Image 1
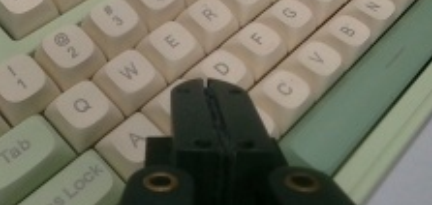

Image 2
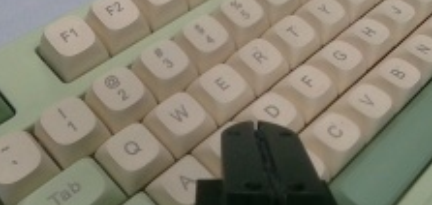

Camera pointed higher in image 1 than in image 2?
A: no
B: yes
A
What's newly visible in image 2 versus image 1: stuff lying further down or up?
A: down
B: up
B
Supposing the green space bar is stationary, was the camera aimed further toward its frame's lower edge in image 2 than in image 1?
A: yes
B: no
B
